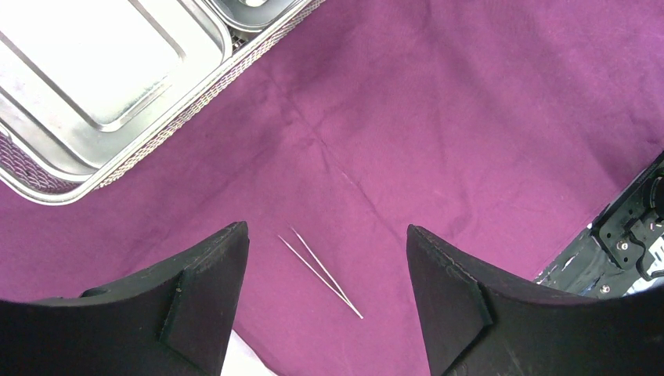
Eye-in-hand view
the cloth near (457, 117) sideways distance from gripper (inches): 5 to the right
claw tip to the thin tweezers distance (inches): 8
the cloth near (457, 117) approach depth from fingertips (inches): 8
